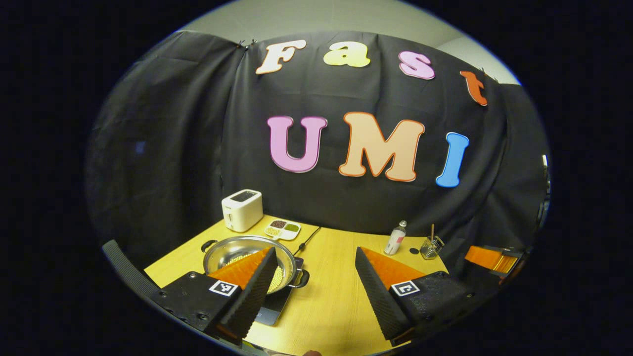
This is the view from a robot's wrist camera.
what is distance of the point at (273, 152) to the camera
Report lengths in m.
I'd say 0.751 m.
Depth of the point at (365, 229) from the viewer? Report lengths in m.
0.729 m, roughly.
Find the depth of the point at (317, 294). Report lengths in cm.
About 37.3 cm from the camera.
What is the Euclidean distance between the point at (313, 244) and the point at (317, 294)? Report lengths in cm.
My estimate is 28.4 cm.
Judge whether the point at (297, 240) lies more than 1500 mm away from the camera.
no
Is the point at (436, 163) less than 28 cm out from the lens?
no
